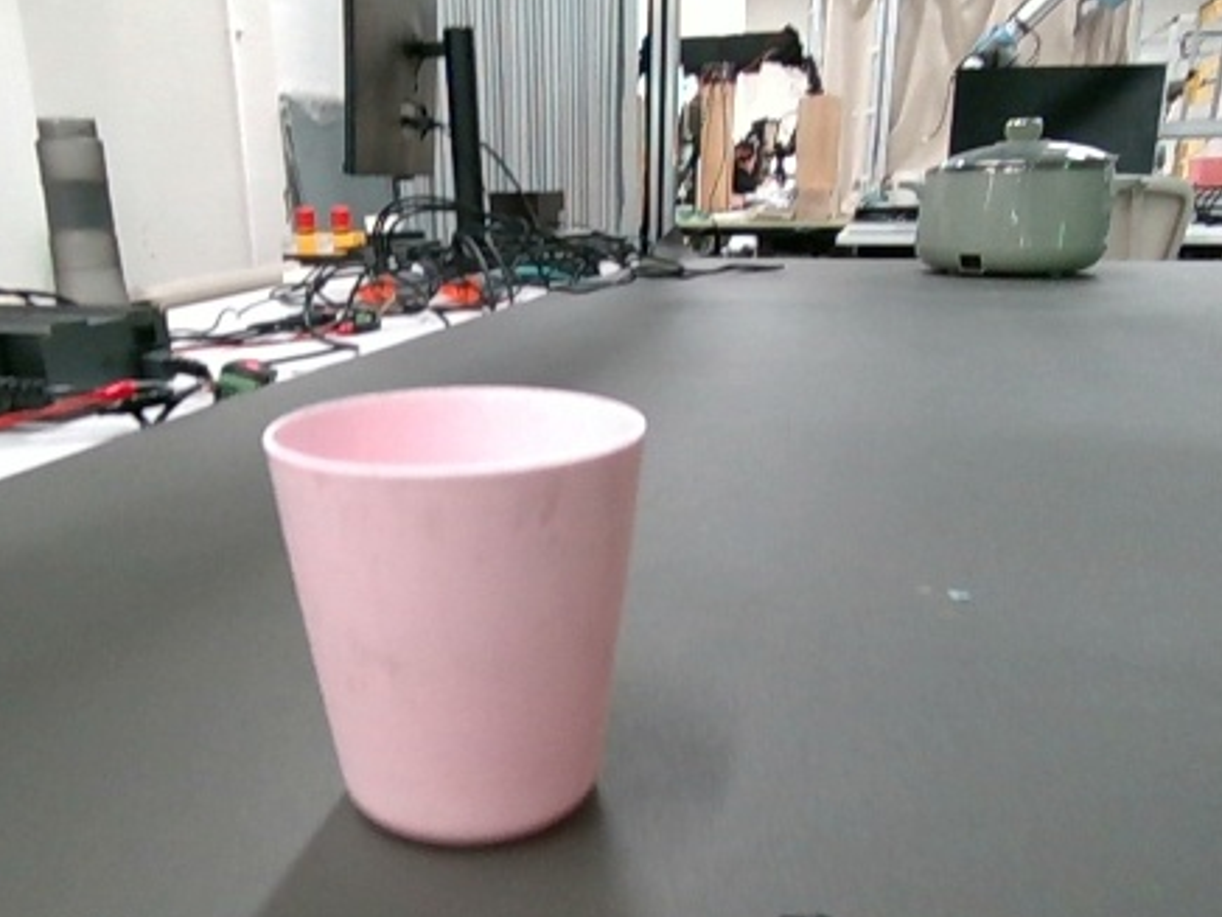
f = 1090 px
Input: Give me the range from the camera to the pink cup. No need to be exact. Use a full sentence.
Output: Measured from the camera, the pink cup is 19 cm away.
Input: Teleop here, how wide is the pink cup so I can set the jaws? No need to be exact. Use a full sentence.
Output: A gripper closing on the pink cup needs an opening of about 6 cm.
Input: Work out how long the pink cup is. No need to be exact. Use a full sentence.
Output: End to end, the pink cup spans about 10 cm.
